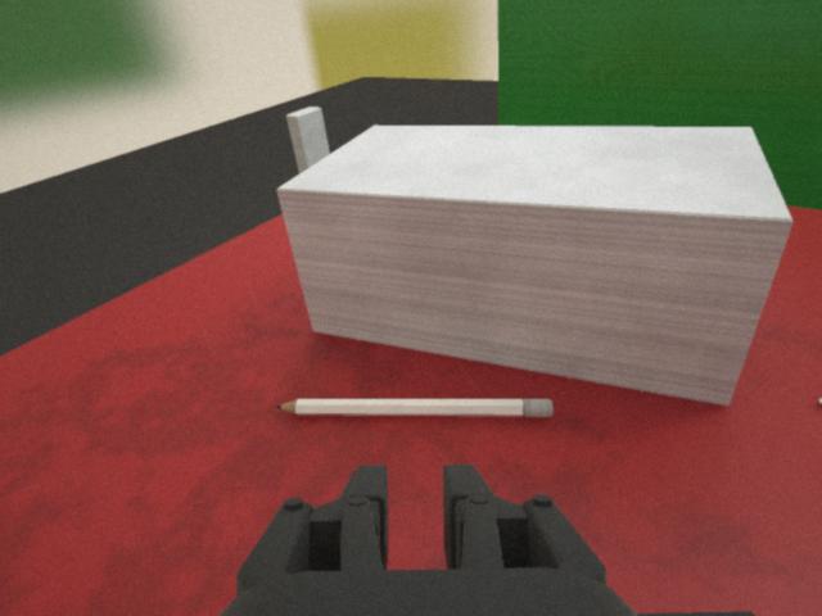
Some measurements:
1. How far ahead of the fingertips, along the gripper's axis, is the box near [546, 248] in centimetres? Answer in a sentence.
The forward distance from the fingertips along the approach axis to the box is 5.8 cm.
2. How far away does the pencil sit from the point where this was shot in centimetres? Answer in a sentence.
The camera sees the pencil at a depth of 23.2 cm.
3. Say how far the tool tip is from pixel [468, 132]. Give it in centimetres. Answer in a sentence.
The straight-line distance between the gripper tips and pixel [468, 132] is 22.0 cm.
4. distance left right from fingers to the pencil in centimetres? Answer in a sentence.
The left/right displacement of the pencil relative to the tool tip is 0.4 cm to the right.
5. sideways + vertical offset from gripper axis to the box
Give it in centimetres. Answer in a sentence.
To aim the arm at the box, jog it 5.6 cm to the right and 8.6 cm up.
